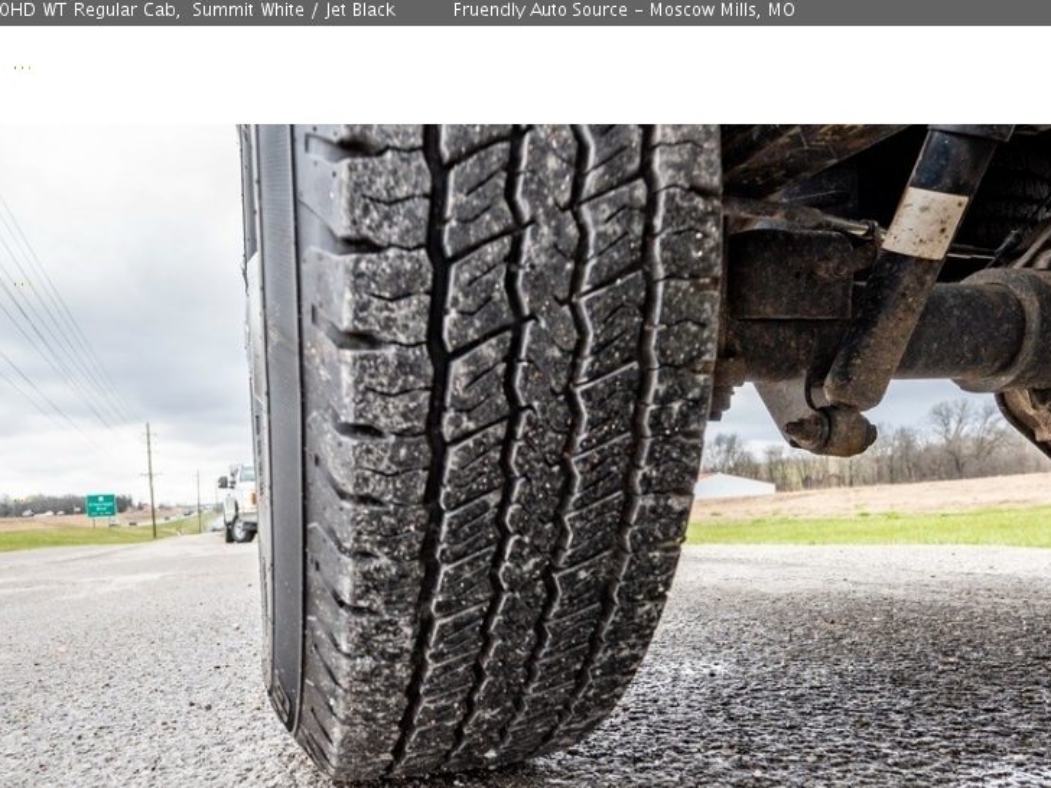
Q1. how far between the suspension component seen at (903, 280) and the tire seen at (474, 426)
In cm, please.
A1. 40.6 cm.

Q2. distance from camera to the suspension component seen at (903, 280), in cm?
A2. 66.9 cm.

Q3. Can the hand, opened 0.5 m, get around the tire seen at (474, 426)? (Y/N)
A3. Y.

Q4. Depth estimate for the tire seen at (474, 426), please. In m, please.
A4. 0.514 m.

